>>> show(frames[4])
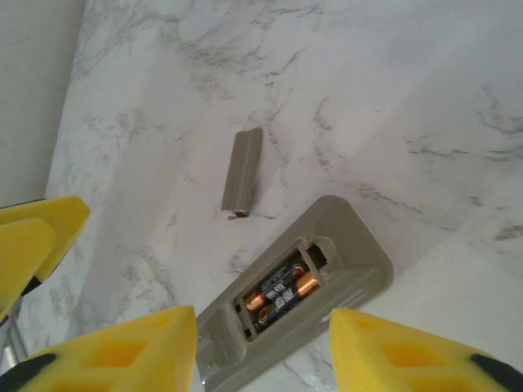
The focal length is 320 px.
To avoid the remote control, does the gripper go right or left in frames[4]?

left

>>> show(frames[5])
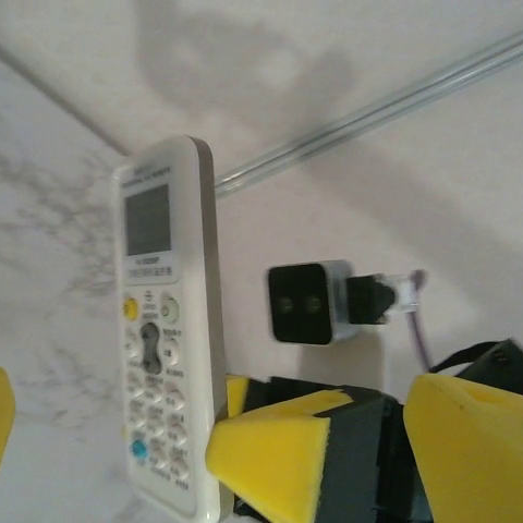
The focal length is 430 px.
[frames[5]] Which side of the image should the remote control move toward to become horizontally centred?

right

